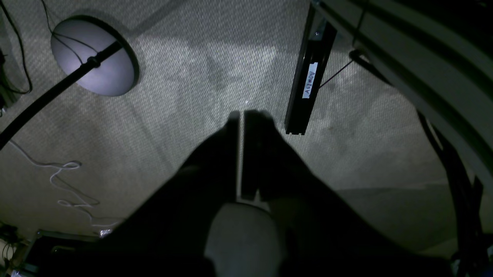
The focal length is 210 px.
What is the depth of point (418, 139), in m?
0.750
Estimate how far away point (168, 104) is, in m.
0.698
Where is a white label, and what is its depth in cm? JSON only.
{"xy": [310, 80], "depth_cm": 57.3}
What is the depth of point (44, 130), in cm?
79.0
